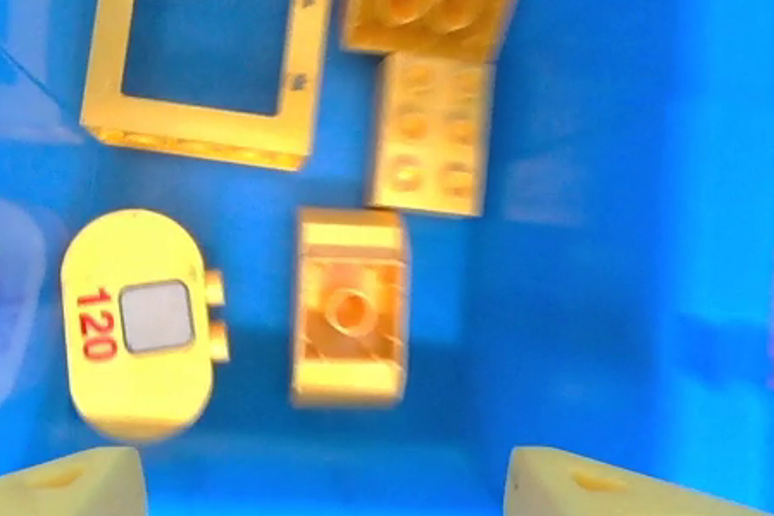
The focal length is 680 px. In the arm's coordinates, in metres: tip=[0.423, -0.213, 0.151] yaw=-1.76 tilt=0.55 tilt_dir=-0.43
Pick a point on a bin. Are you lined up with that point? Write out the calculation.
Bin: pixel (566, 161)
Spot straight below the gripper: (266, 372)
Gap right in the picture ~ 0.070 m
Gap up in the picture ~ 0.058 m
Picture right, in the arm's axes = (cos(yaw), sin(yaw)) = (cos(-1.76), sin(-1.76)) = (-0.188, -0.982)
Picture up, in the arm's axes = (-sin(yaw), cos(yaw)) = (0.982, -0.188)
Move = gap right * picture right + gap up * picture up = 0.070 * (-0.188, -0.982) + 0.058 * (0.982, -0.188) = (0.044, -0.080) m
Goal = tip + move = (0.423, -0.213) + (0.044, -0.080) = (0.467, -0.293) m
Distance to move = sqrt(0.044**2 + (-0.080)**2) = 0.091 m
Lined up (within 0.02 m)? 0.091 >= 0.02, so no
